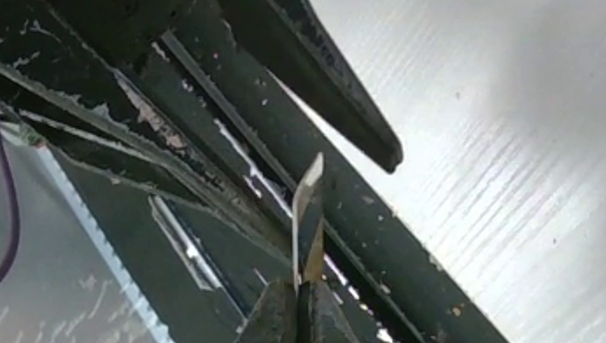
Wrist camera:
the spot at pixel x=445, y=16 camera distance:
32 centimetres.
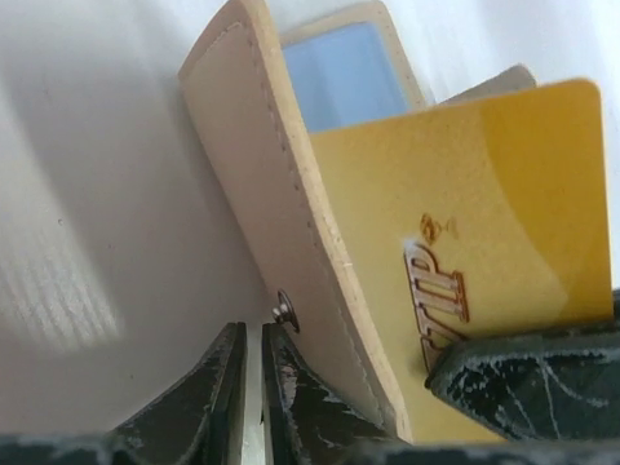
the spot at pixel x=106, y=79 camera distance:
13 centimetres.
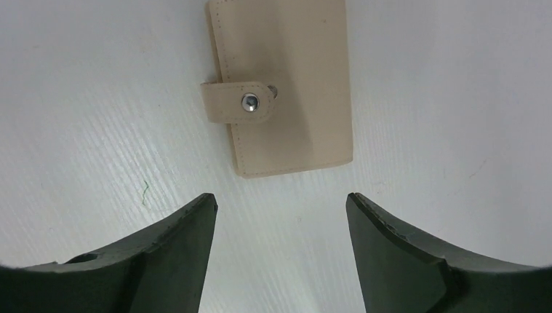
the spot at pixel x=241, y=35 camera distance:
17 centimetres.
